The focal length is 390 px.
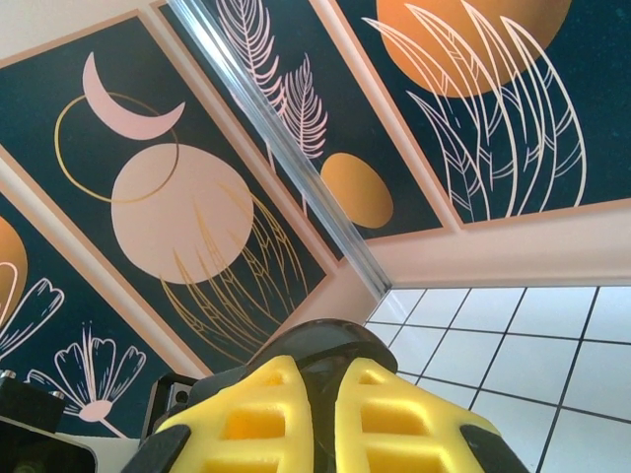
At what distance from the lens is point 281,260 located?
0.799m

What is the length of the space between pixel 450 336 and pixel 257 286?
0.363 meters

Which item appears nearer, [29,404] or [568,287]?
[29,404]

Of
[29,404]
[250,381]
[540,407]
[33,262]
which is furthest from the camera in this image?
[33,262]

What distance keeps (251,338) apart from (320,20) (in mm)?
560

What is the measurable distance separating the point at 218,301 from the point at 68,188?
30.4cm

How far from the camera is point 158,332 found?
651mm

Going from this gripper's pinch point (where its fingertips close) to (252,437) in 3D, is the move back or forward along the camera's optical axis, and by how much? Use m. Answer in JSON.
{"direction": "back", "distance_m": 0.020}

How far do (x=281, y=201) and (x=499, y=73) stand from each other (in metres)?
0.466

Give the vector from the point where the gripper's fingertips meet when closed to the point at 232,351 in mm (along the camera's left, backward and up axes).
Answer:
(155, -625, -170)

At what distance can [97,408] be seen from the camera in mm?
589

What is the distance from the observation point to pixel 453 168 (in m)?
0.611

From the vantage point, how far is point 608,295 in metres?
0.517

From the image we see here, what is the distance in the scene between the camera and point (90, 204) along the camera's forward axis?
0.614 m

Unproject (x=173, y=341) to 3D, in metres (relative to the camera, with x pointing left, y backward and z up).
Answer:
(0.243, -0.663, -0.172)

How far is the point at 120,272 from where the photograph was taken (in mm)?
630

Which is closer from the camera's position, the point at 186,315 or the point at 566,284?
the point at 566,284

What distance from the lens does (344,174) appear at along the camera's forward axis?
78.1 cm

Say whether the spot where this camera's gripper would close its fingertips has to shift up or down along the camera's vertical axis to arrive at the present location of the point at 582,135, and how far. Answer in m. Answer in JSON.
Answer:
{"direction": "up", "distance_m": 0.161}

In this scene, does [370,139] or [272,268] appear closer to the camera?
[370,139]

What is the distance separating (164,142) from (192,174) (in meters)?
0.074

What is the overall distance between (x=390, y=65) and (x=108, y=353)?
0.614 m

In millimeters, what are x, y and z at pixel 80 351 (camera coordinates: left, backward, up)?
(356, -585, -168)

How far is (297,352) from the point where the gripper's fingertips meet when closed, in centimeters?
1.2

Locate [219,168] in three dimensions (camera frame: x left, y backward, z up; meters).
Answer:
(0.183, -0.744, 0.137)

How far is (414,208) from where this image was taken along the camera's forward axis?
71.9 cm

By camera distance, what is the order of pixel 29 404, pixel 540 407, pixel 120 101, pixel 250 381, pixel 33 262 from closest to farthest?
pixel 250 381
pixel 29 404
pixel 540 407
pixel 33 262
pixel 120 101
